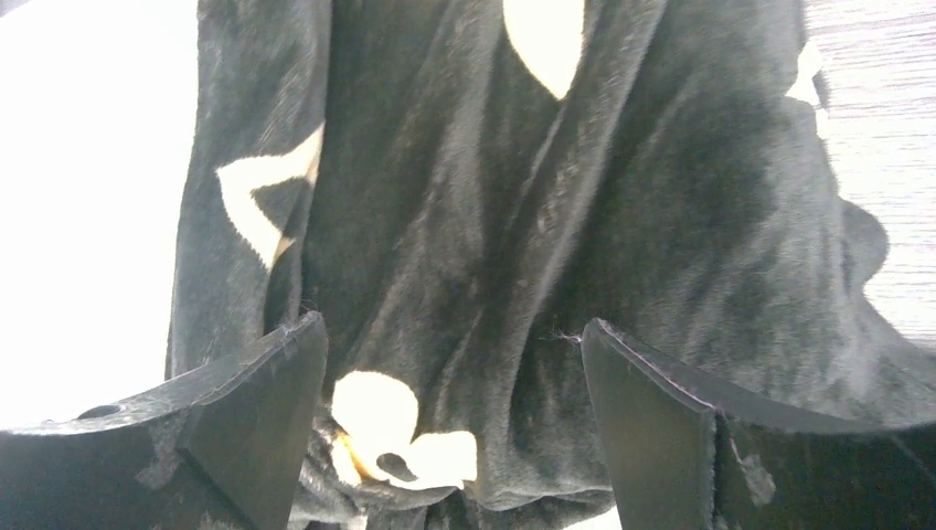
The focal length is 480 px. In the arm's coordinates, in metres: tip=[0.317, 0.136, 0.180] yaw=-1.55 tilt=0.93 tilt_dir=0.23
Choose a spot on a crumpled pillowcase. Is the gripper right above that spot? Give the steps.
Crumpled pillowcase: at (497, 254)
Going straight down, the gripper lands at: (496, 315)
Error right in the image: about 0.000 m
Error up in the image: about 0.027 m
Image right, in the arm's axes = (cos(yaw), sin(yaw)) = (cos(-1.55), sin(-1.55)) = (0.021, -1.000)
Image up, in the arm's axes = (-sin(yaw), cos(yaw)) = (1.000, 0.021)
Move = error right * image right + error up * image up = 0.000 * (0.021, -1.000) + 0.027 * (1.000, 0.021) = (0.027, 0.001) m
New position = tip + move = (0.317, 0.136) + (0.027, 0.001) = (0.344, 0.137) m
Distance to move = sqrt(0.027^2 + 0.001^2) = 0.027 m
Lined up (within 0.02 m)? 0.027 >= 0.02, so no
